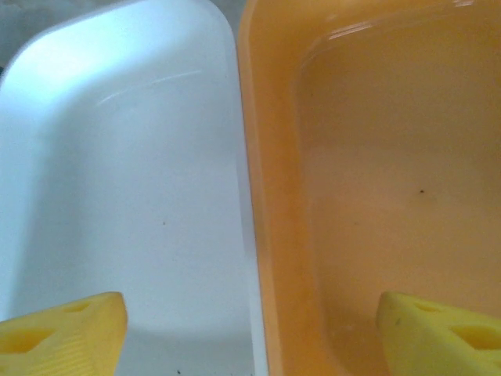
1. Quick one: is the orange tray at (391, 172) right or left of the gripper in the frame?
right
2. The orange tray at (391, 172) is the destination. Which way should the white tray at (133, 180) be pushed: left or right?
right
